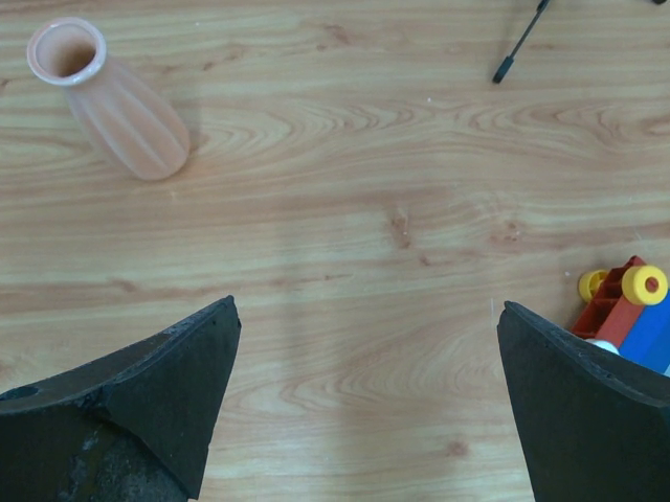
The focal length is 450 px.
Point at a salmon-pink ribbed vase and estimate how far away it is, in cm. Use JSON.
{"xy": [128, 119], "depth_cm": 27.1}
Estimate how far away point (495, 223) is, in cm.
36.6
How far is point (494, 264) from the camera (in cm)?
35.9
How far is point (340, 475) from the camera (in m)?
0.320
